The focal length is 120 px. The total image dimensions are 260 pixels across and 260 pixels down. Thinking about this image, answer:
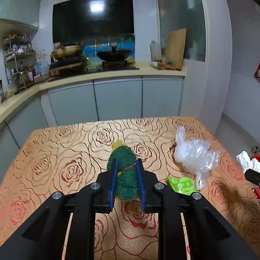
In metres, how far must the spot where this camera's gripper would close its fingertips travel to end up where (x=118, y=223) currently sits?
0.12

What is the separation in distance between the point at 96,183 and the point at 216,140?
0.39m

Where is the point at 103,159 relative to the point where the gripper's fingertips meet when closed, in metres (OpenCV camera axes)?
(-0.056, 0.031, 0.145)

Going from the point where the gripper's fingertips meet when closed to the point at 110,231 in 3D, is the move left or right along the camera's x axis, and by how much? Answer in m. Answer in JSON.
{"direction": "left", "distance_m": 0.025}

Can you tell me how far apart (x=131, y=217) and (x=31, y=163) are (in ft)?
0.95

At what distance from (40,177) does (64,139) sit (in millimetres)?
145

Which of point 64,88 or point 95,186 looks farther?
point 64,88

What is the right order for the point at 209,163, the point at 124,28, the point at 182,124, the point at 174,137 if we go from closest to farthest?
1. the point at 209,163
2. the point at 174,137
3. the point at 182,124
4. the point at 124,28

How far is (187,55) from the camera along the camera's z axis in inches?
31.49

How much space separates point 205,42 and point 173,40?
0.39m

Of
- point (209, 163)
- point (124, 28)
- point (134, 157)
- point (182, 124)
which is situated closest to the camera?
point (134, 157)

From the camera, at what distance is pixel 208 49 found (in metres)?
0.56

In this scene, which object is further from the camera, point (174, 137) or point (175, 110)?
point (175, 110)

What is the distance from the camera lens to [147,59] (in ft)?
4.21

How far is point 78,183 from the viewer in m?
0.22

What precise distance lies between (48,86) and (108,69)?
19.26 inches

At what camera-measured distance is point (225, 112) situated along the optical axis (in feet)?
5.79

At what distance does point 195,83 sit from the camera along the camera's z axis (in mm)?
807

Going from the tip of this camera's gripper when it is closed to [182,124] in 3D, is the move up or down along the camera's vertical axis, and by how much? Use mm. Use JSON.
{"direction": "up", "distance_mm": 59}

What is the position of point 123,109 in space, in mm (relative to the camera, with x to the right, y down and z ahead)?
(-52, -166, 968)

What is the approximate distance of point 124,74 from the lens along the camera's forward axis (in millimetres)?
827

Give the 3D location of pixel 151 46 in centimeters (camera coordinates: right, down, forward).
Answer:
(26.0, -96.5, 116.3)

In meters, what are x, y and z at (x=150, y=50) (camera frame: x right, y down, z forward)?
(0.253, -0.933, 1.219)

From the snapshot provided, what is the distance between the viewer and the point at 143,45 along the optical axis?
1177 millimetres

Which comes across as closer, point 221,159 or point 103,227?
point 103,227

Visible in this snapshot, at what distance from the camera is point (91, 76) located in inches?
30.60

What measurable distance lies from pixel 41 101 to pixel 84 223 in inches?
39.88
